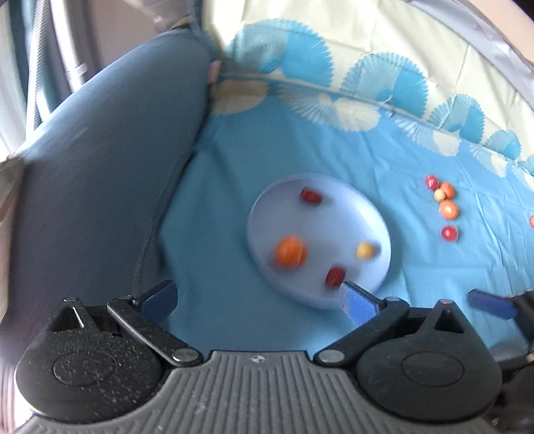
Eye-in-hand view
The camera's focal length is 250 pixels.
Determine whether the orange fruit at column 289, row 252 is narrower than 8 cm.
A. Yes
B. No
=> A
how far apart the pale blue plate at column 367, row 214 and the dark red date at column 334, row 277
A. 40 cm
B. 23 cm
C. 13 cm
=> C
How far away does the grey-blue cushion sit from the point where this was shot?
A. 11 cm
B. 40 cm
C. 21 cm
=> C
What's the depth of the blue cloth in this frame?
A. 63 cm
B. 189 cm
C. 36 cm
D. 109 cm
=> C
